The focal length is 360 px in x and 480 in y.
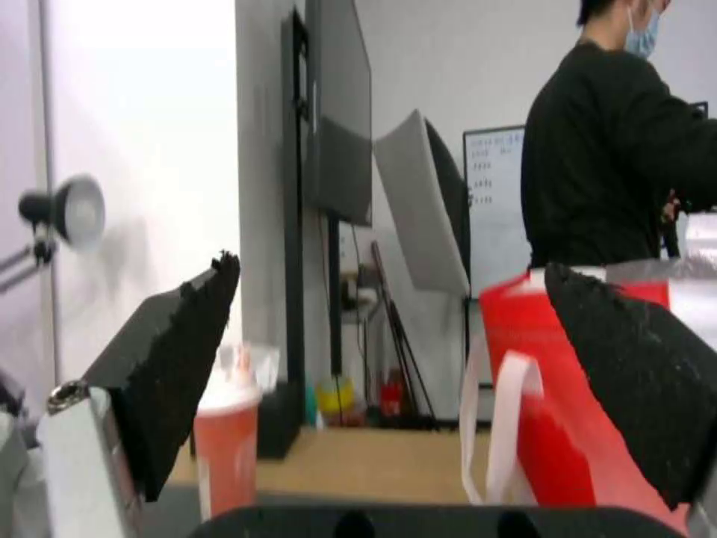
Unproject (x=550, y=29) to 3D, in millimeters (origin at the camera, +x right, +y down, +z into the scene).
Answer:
(1475, -1385, 2753)

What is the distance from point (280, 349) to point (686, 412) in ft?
3.520

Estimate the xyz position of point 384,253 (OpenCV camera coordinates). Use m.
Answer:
(0.213, -0.100, 3.074)

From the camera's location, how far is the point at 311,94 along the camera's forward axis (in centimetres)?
90.0

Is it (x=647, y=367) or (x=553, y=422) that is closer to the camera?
(x=647, y=367)

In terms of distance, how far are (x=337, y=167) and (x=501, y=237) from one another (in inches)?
77.75

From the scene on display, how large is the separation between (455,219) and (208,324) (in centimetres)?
182.8

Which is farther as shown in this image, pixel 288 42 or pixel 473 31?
pixel 473 31

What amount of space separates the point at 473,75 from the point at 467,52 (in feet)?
0.466

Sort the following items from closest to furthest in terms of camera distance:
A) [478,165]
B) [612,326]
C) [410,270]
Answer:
[612,326] < [410,270] < [478,165]

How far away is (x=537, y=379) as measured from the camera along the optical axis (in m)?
0.289

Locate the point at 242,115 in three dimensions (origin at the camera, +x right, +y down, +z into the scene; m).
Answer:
(-0.296, -0.293, 0.916)

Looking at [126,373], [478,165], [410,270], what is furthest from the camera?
[478,165]

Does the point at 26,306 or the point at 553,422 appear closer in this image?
the point at 553,422

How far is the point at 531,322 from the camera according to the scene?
294mm

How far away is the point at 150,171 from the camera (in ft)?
3.053

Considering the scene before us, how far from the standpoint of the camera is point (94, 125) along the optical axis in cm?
95.4

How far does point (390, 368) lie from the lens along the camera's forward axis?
9.862 feet

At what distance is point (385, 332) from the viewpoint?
9.823ft

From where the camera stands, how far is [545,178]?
105.7cm

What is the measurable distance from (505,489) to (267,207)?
87.0 cm

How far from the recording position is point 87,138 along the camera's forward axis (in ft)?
3.143

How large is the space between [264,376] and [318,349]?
56.9cm
